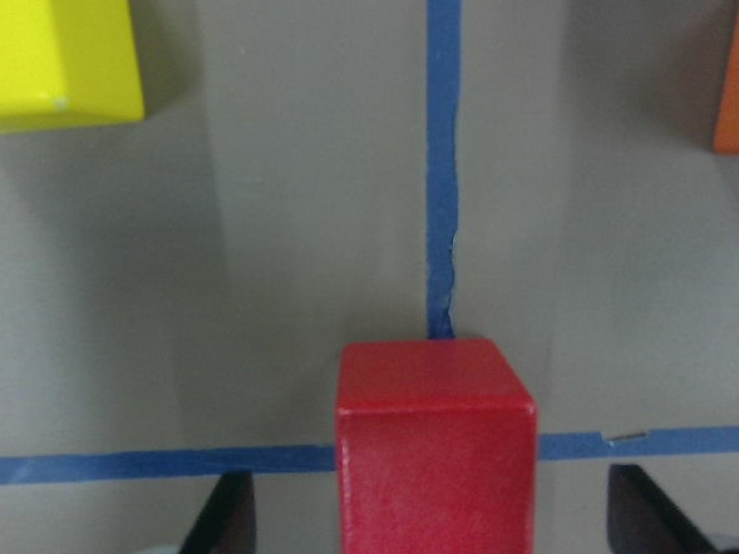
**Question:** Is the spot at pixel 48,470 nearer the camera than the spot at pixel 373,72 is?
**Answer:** nope

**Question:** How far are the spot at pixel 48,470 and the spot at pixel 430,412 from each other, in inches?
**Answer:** around 5.5in

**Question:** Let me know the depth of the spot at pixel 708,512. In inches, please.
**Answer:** around 8.3in

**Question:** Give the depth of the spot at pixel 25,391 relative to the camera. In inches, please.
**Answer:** around 7.7in

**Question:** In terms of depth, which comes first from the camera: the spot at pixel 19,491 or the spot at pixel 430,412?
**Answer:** the spot at pixel 430,412

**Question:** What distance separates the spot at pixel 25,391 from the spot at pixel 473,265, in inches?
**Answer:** around 6.0in

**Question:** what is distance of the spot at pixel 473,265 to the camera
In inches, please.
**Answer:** around 7.4in

